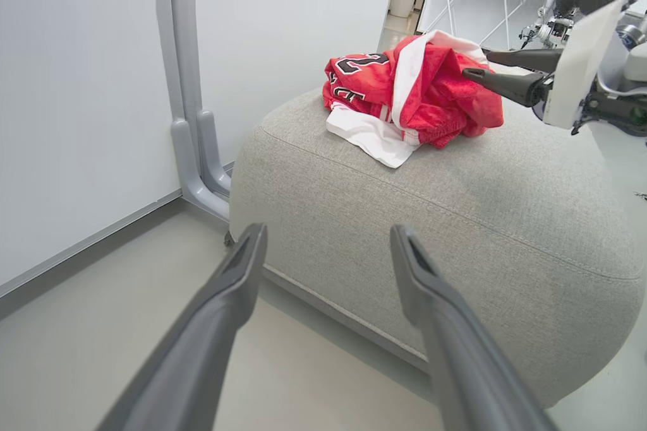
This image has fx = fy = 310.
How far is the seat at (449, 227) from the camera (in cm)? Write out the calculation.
Actual size ≈ 52.0 cm
Opposite edges: (248, 135), (639, 314)
Size in pixels = √((639 − 248)² + (314 − 135)²) = 430 px
Distance from the camera = focal length × actual size / size in pixels = 310 × 52.0 / 430 = 37.5 cm
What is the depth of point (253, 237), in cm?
9.6
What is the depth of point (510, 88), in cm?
29.8
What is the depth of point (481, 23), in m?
3.567
